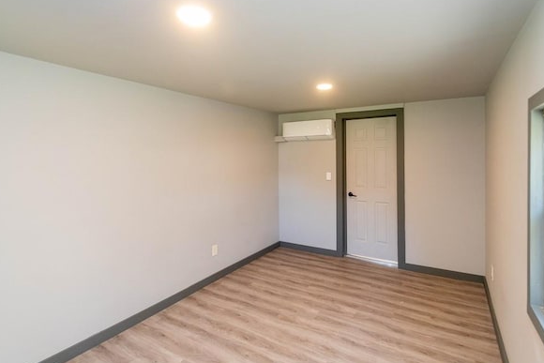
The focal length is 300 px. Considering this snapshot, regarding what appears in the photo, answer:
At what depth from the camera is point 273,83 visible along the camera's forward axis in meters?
2.78

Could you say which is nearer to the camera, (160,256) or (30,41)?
(30,41)

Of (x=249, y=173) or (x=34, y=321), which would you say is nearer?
(x=34, y=321)

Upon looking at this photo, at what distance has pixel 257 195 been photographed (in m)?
4.46

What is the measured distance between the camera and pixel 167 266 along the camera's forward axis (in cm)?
307

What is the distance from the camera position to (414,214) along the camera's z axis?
3855 millimetres

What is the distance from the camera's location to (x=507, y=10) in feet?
4.72

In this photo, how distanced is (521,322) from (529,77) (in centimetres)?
130

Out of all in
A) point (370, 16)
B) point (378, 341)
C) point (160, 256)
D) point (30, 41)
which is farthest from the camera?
point (160, 256)

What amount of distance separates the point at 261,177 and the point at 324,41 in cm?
285

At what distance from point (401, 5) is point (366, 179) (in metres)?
3.12

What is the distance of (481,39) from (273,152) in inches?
129

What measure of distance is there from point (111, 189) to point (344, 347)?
2280 mm

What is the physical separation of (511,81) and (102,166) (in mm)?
2986

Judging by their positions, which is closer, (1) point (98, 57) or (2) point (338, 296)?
(1) point (98, 57)

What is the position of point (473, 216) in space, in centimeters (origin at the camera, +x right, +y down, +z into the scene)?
(233, 40, 346)

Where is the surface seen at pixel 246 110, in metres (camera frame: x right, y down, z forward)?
(-0.35, -0.97, 4.17)

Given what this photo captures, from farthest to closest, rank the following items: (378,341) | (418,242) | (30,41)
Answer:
(418,242) > (378,341) > (30,41)

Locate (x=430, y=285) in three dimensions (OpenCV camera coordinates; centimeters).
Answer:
(181, 119, 343)

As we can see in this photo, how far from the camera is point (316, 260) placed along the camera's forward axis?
14.4 feet

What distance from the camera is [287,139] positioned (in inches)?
183

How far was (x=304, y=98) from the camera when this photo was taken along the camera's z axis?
349cm

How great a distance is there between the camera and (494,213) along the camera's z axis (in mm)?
2573
